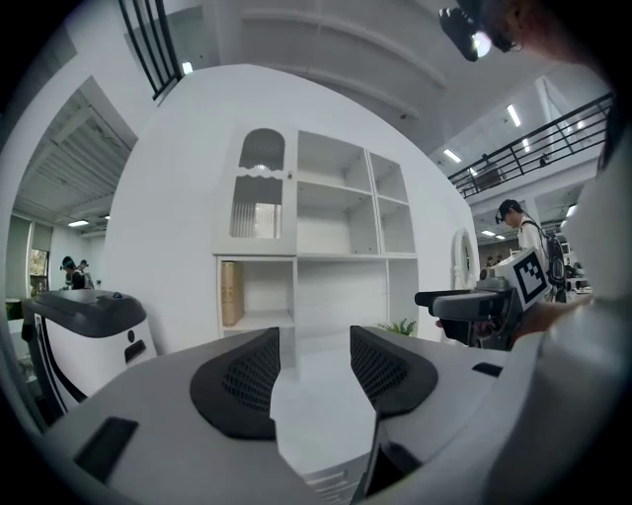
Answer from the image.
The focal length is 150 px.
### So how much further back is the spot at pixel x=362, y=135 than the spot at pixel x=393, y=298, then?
Roughly 0.21 meters.

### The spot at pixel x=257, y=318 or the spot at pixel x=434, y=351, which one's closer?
The spot at pixel x=434, y=351.

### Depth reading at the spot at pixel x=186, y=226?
Roughly 0.70 meters.

